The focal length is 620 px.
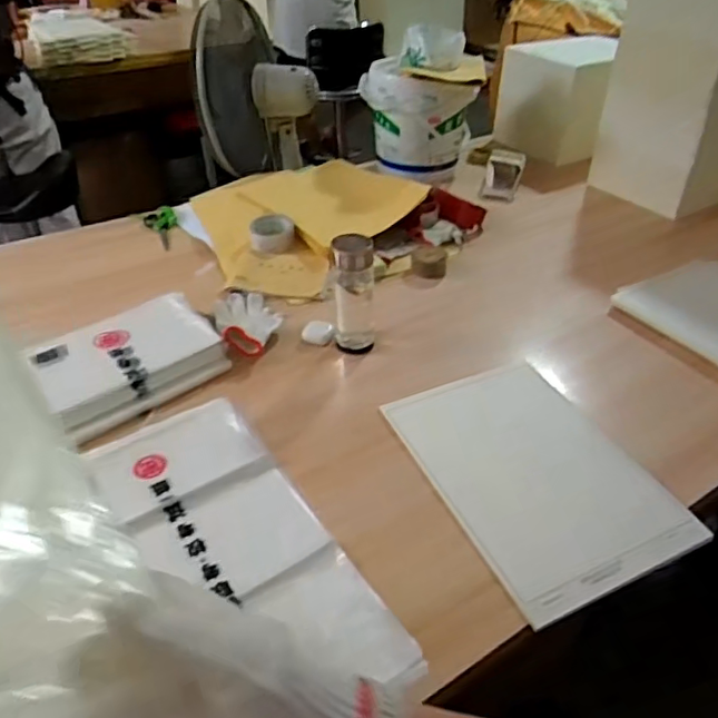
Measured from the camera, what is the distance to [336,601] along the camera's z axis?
66.2 cm

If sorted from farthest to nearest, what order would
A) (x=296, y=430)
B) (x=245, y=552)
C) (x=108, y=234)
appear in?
(x=108, y=234)
(x=296, y=430)
(x=245, y=552)

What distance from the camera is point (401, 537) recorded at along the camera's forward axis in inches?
29.74

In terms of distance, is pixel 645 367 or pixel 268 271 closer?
pixel 645 367

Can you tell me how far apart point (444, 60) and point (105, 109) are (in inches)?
67.89

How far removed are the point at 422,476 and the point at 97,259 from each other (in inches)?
32.67

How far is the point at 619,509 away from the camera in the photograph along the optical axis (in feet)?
2.546

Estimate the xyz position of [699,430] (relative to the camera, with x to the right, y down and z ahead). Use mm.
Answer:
(535, 112, 945)

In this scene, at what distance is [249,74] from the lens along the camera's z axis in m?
1.491

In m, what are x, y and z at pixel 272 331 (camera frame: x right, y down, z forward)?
(-0.138, -0.045, 1.001)

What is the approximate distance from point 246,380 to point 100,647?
0.713 m

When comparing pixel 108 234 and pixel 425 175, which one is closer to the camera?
pixel 108 234

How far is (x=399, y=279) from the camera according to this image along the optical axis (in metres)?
1.142

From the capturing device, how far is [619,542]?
775mm

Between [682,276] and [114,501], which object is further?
[682,276]

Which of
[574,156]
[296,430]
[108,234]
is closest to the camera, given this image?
[296,430]

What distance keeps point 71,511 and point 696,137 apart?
1.299 m

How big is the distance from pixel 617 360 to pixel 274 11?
207.3 centimetres

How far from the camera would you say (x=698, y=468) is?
38.09 inches

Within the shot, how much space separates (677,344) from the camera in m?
0.974

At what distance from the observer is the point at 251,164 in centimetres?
162.6

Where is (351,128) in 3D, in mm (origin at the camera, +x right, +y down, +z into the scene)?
(-32, -992, 2662)

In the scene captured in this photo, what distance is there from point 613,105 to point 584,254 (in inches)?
13.60
